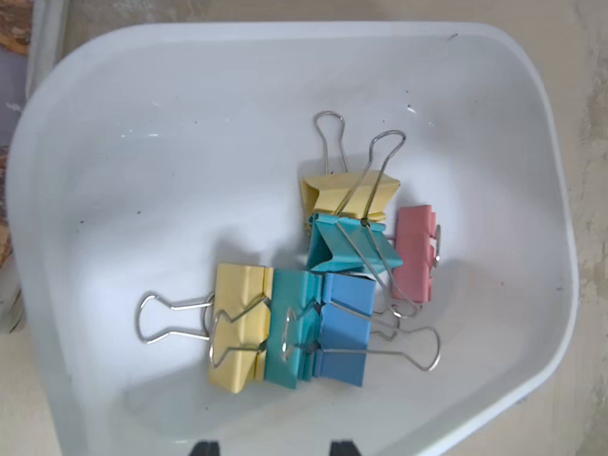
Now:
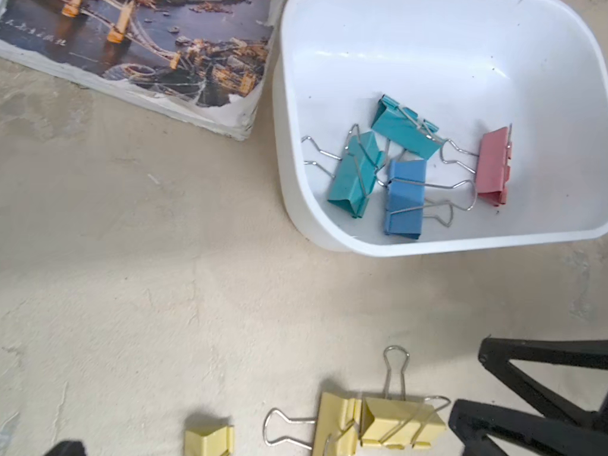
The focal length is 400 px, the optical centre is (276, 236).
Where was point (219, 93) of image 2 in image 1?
out of view
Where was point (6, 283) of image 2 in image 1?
out of view
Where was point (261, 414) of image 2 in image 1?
out of view
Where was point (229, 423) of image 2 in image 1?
out of view
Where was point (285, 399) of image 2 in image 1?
out of view
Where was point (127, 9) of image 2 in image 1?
out of view
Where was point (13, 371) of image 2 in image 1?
out of view
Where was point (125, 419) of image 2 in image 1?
out of view
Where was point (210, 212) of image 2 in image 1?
out of view
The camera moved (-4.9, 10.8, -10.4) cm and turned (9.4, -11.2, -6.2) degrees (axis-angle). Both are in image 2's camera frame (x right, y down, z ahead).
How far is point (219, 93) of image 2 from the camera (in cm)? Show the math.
Same point in image 1: out of view, so can't triangulate
Estimated depth ≈ 24.9 cm
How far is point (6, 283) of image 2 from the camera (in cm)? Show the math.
Same point in image 1: out of view, so can't triangulate
Estimated depth ≈ 21.8 cm
